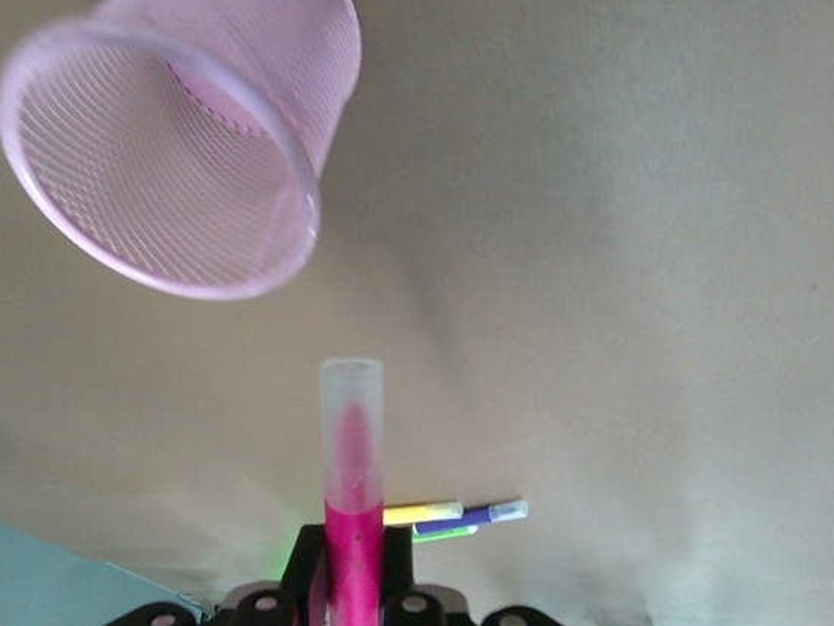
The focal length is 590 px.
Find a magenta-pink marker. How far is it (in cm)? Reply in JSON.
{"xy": [351, 381], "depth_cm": 13.6}
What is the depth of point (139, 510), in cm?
69.8
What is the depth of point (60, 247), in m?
0.334
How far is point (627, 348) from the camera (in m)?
0.342
